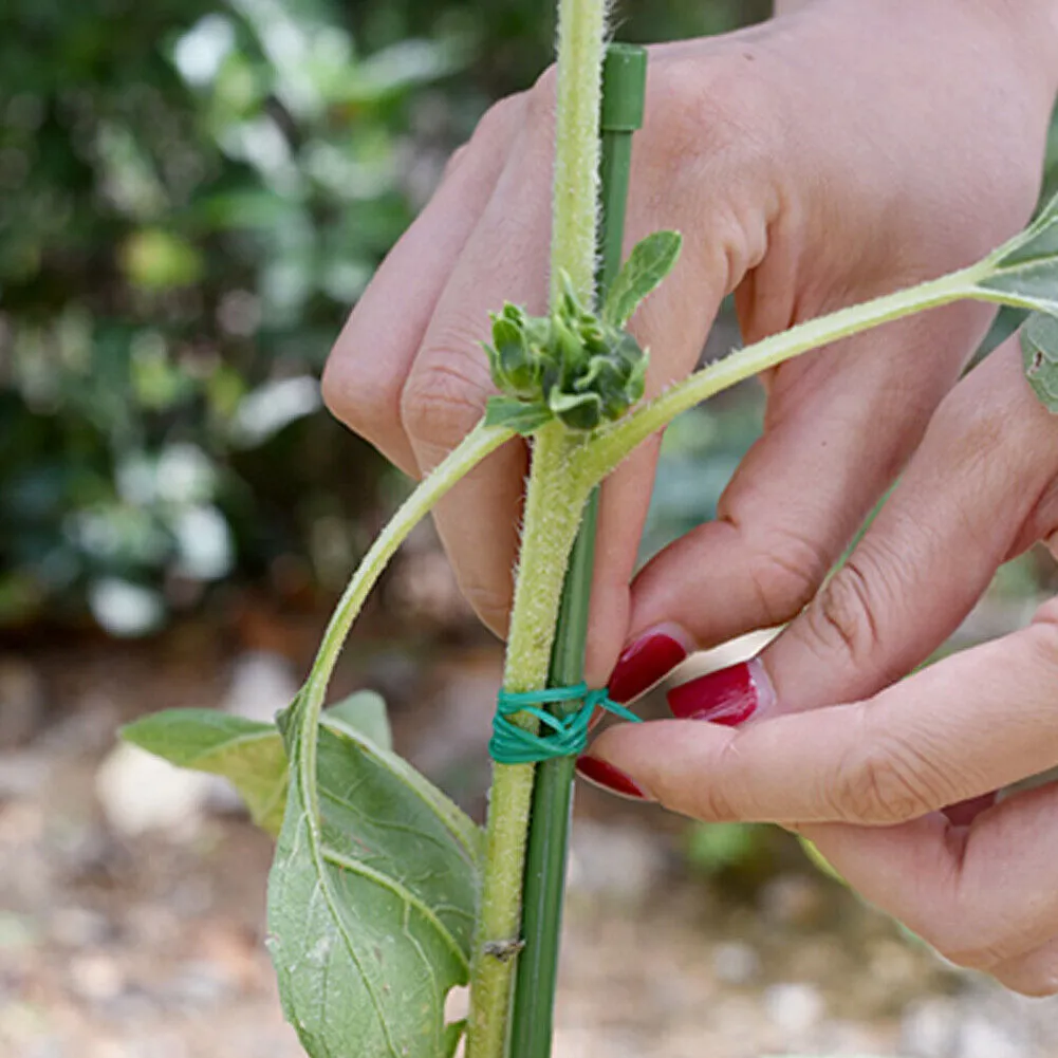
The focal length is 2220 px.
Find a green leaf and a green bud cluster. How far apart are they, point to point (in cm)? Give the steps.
Green leaf: pixel (249, 748), depth ≈ 44.1 cm
Green bud cluster: pixel (563, 367), depth ≈ 34.9 cm
Gap across the image ≈ 9.2 cm
Depth gap = 44.1 - 34.9 = 9.2 cm
Straight-line distance = √(gap across the image² + depth gap²) = √(9.2² + 9.2²) = 13.0 cm
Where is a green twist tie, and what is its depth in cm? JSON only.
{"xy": [556, 726], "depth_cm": 39.0}
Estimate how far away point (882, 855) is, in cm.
42.6
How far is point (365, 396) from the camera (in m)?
0.427
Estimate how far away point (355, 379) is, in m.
0.426
